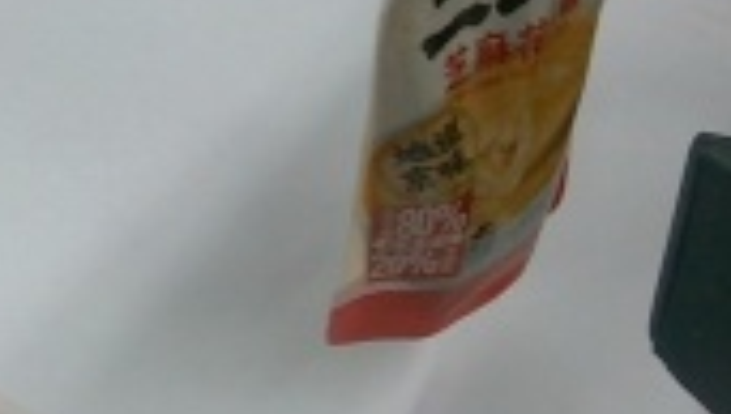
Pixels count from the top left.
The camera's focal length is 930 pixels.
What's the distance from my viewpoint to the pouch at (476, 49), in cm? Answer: Looks like 20.8 cm.
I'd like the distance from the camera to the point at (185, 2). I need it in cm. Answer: 44.9 cm from the camera.
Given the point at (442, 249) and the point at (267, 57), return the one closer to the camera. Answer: The point at (442, 249), by the look of it.
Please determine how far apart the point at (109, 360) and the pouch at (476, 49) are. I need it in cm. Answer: Roughly 14.6 cm in a straight line.
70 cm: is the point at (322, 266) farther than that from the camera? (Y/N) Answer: N.
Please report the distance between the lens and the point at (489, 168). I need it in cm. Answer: Somewhere near 23.3 cm.
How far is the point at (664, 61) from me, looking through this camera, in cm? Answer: Somewhere near 51.0 cm.
